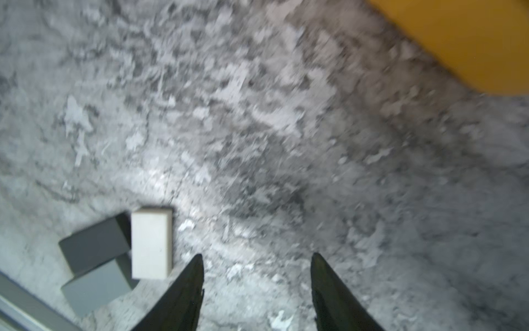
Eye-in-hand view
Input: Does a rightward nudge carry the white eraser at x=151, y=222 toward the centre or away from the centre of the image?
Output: Toward the centre
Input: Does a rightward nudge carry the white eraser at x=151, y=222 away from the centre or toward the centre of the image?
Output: Toward the centre
